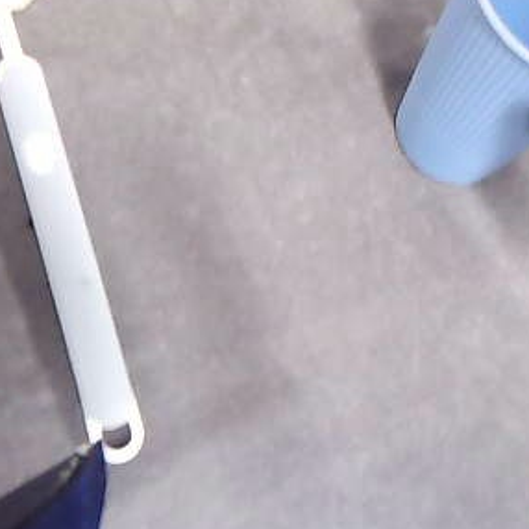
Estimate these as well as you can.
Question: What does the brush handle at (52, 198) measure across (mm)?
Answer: 19 mm

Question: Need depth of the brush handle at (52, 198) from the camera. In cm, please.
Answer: 32.9 cm

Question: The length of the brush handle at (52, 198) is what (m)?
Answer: 0.170 m

